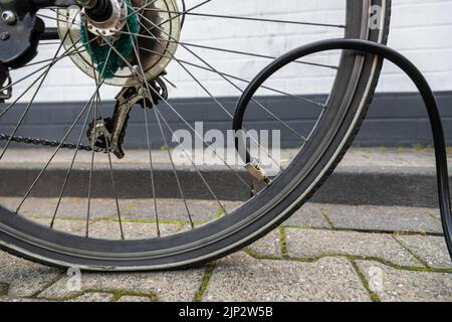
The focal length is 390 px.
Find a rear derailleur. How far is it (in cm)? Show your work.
Position in the image: (120, 119)
Edge pixels: (93, 148), (159, 77)
Size in the image = √((159 − 93)² + (148 − 77)²) = 97 px
Real size ≈ 12.3 cm
Distance = focal length × real size ÷ size in the image = 390 × 12.3 ÷ 97 = 49.5 cm
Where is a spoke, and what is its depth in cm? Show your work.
Position in the image: (229, 51)
Edge pixels: (119, 31), (337, 67)
Size in the image = √((337 − 119)² + (67 − 31)²) = 221 px
Real size ≈ 28.5 cm
Distance = focal length × real size ÷ size in the image = 390 × 28.5 ÷ 221 = 50.3 cm
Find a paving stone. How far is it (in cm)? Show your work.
Position in the image: (283, 280)
Edge pixels: (211, 280), (362, 284)
Size in the image = √((362 − 211)² + (284 − 280)²) = 151 px
Real size ≈ 17.6 cm
Distance = focal length × real size ÷ size in the image = 390 × 17.6 ÷ 151 = 45.5 cm
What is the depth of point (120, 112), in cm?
50.0
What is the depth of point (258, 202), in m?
0.45
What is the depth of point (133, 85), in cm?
49.6
